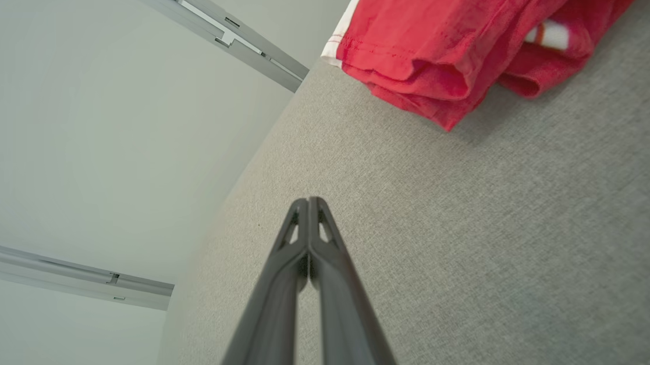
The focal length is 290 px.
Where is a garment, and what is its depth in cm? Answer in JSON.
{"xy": [434, 31], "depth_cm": 12.8}
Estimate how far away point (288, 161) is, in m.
0.364
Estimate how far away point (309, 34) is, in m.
0.708
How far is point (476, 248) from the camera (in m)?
0.155
